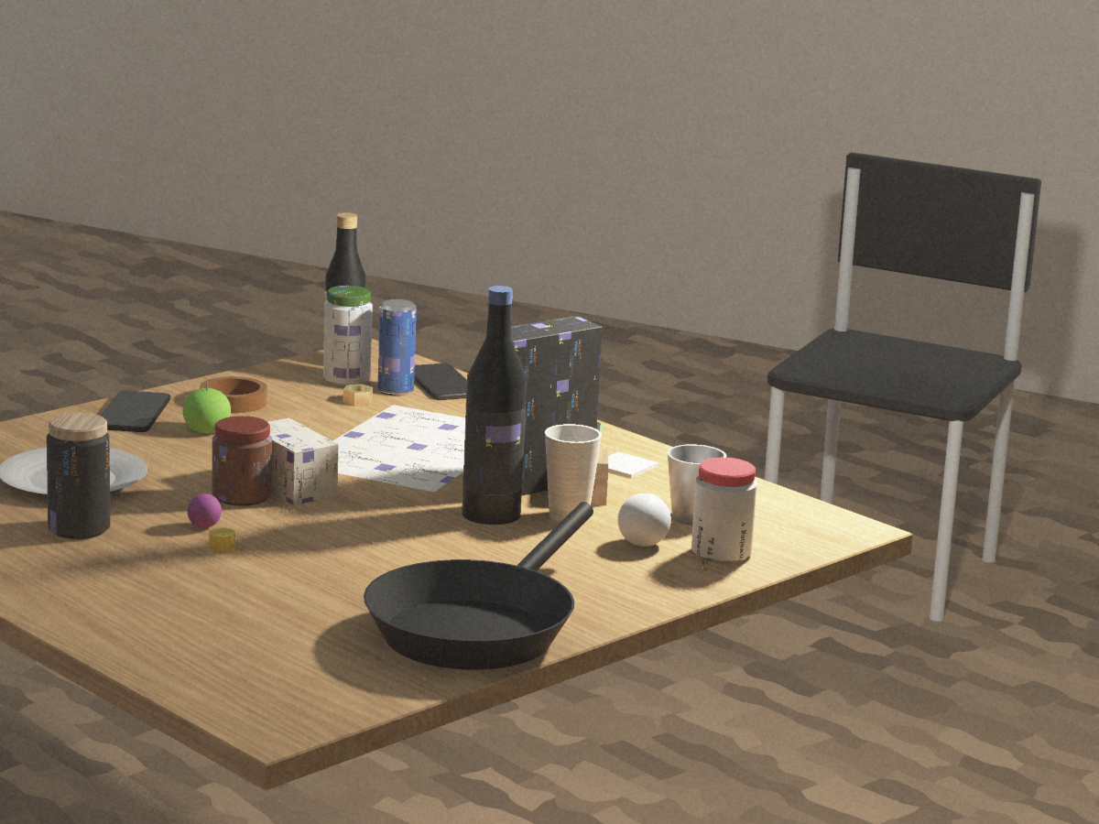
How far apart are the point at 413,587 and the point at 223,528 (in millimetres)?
292

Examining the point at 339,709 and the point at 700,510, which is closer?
the point at 339,709

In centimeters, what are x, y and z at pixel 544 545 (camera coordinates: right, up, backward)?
(-0.6, -15.9, -304.7)

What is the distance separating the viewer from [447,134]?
7.30 meters

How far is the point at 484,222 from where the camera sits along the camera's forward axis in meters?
7.33

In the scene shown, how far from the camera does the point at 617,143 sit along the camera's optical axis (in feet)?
23.22

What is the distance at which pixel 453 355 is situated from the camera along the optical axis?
6821 millimetres

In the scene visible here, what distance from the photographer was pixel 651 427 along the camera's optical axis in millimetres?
6330

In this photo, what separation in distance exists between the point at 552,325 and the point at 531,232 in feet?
12.90

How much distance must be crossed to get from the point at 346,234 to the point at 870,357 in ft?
6.14

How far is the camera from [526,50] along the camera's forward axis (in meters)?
7.12

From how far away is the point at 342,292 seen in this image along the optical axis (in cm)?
374.4

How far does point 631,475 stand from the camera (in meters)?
3.44

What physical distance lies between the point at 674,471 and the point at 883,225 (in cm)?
231.7

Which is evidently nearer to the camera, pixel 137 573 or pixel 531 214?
pixel 137 573

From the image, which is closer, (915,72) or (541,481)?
(541,481)

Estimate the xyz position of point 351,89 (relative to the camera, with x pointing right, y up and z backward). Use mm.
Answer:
(-573, 934, -7399)
